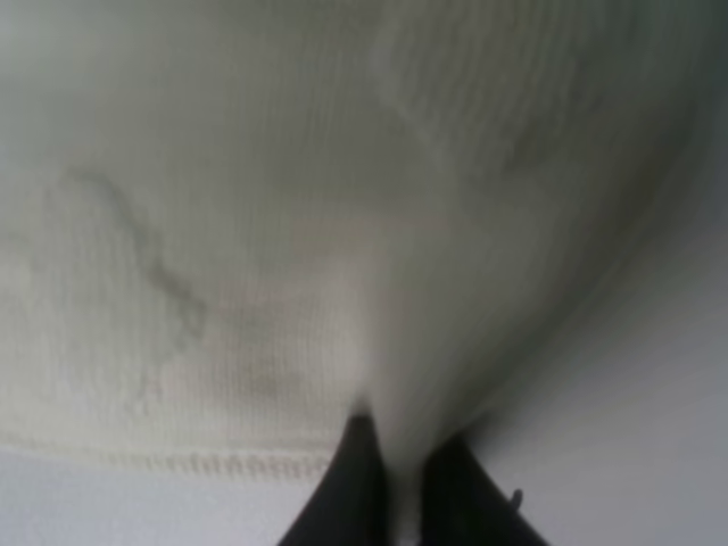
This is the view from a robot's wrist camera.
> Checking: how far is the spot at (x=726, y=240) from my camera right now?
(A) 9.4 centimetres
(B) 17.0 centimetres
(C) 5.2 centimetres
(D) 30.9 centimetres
A
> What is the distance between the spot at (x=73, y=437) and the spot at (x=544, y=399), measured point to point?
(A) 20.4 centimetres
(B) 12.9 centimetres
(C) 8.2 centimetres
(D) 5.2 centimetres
C
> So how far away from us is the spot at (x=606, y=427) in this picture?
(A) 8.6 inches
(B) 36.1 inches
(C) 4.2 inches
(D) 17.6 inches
C
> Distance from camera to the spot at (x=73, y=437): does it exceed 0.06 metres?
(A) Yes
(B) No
A
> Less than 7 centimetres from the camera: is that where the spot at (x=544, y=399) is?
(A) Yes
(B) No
B
